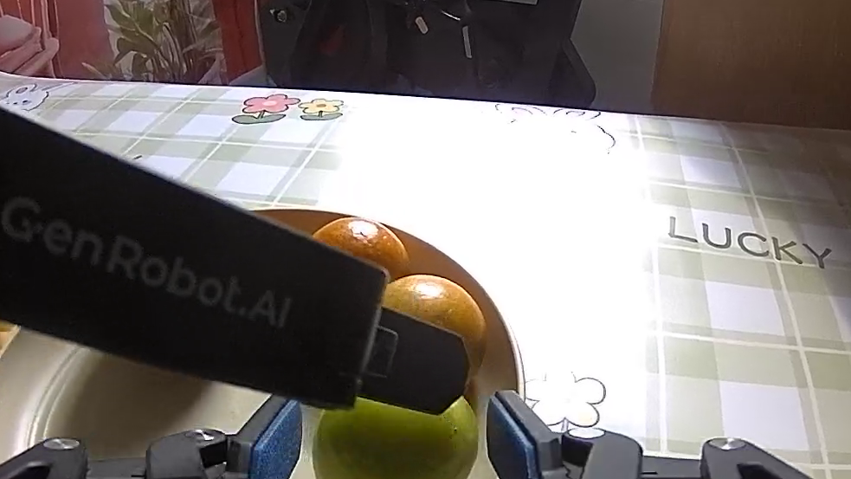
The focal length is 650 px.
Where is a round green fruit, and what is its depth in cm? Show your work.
Position in the image: (383, 462)
Edges: (312, 462), (474, 460)
Apparent span = sqrt((474 - 312)^2 + (462 - 460)^2) = 162 px
Physical span: about 4.5 cm
Depth = focal length * physical span / apparent span = 650 * 4.5 / 162 = 18.1 cm
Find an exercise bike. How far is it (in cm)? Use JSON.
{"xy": [358, 4], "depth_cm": 116.8}
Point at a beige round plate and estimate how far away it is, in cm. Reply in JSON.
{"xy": [46, 387], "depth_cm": 22.9}
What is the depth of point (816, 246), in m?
0.289
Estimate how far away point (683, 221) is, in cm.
31.2
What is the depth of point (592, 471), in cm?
8.5
